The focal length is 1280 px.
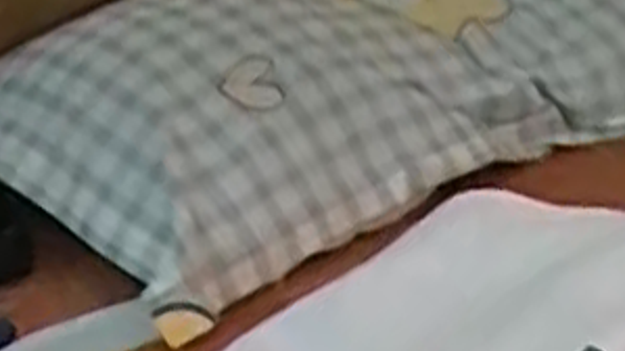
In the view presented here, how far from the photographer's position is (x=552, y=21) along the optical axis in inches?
42.89

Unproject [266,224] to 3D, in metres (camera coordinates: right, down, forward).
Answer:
(-0.030, 0.032, 0.832)

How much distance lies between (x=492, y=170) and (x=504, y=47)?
0.106 m

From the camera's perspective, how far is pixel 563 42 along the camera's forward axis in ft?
3.487

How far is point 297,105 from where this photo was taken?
2.945 feet

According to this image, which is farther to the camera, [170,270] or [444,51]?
[444,51]

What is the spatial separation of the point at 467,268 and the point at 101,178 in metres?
0.369

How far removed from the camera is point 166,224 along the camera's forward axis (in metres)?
0.807

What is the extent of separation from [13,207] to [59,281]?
96 millimetres

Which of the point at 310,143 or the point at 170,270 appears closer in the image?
the point at 170,270

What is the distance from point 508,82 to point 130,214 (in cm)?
35.1

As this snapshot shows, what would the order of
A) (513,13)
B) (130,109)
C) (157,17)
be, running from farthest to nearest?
(513,13)
(157,17)
(130,109)

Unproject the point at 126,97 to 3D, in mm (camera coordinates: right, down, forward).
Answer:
(-128, -54, 882)

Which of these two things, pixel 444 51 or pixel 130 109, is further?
pixel 444 51

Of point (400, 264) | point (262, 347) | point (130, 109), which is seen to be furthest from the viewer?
point (130, 109)

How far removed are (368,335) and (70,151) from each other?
41.1cm

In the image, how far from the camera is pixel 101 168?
2.740 ft

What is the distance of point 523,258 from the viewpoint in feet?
1.741

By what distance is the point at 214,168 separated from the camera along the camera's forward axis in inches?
33.72

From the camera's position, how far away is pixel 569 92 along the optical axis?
1.054 m

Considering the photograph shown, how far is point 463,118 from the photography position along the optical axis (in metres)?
0.990

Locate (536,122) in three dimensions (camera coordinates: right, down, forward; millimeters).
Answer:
(174, -42, 1030)

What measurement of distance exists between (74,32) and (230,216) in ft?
0.785
